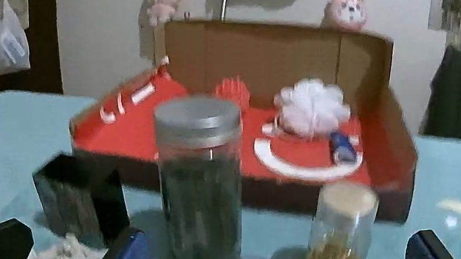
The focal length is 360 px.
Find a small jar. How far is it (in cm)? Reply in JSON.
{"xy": [197, 131], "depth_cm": 19.6}
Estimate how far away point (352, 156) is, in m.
0.408
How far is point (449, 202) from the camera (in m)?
0.351
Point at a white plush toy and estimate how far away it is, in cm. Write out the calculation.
Position in the image: (313, 108)
Edge pixels: (278, 114), (342, 101)
Size in the image = √((342 - 278)² + (114 - 101)²) = 65 px
Actual size ≈ 8.5 cm
Depth = focal length × actual size / size in the image = 360 × 8.5 / 65 = 47.1 cm
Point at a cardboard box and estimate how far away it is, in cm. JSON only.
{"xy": [271, 55], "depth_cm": 52.1}
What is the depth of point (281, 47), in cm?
51.4
